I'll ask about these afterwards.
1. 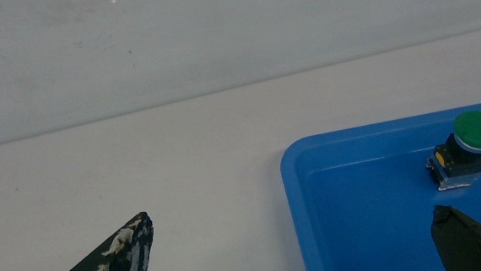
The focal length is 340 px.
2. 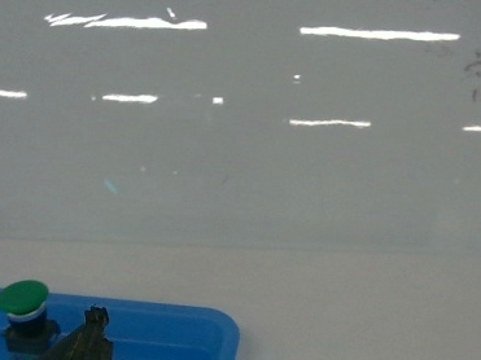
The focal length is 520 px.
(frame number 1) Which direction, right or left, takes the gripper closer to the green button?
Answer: right
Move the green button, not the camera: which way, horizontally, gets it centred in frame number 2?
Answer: right
